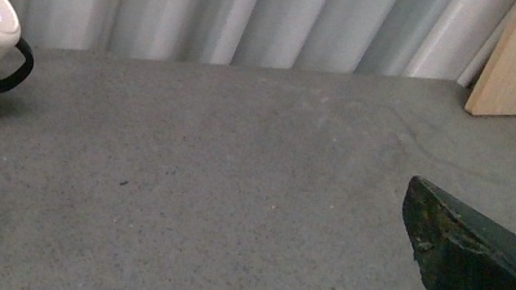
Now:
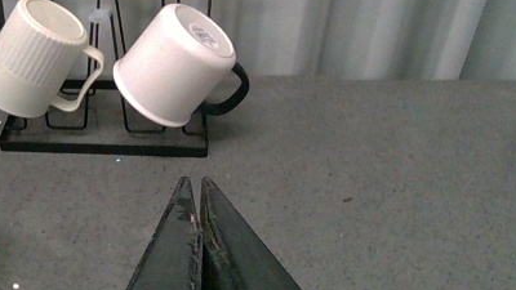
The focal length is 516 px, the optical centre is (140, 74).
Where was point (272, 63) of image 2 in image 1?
[63, 36]
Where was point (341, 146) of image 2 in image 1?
[122, 127]
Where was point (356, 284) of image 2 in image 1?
[124, 270]
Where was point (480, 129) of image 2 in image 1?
[242, 112]
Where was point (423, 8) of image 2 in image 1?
out of view
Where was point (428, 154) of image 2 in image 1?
[199, 135]
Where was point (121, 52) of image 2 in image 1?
out of view
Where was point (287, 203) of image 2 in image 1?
[64, 187]
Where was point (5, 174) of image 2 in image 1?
out of view
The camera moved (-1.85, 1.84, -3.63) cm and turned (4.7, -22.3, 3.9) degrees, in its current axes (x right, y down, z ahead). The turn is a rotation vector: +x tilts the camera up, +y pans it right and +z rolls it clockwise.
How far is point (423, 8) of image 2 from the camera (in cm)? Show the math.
Match in image 1: out of view, so can't triangulate
Estimated depth ≈ 68.2 cm
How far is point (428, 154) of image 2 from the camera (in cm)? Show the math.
Match in image 1: (199, 135)
Lens distortion: small
Without the rotation = (199, 135) rotated by (-4.7, 22.3, -3.9) degrees = (433, 178)
Disparity in y = 178 - 154 = 24 px
Pixels from centre = 178 - 74 = 104 px
Depth = (focal length * move down - pixels from centre * move ahead) / disparity = (516 * 1.84 - 104 * (-3.63)) / 24 = (949.44 - (-377.52)) / 24 = 1326.96 / 24 = 55.3 cm
